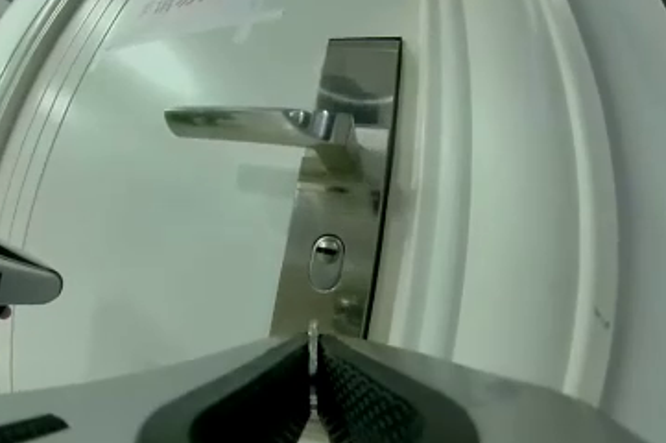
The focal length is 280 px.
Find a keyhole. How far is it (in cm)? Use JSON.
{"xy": [325, 261], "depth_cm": 19.5}
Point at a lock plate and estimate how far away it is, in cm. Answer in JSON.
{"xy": [345, 167], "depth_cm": 19.7}
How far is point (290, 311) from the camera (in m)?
0.19
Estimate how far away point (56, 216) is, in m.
0.30
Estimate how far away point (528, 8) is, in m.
0.16
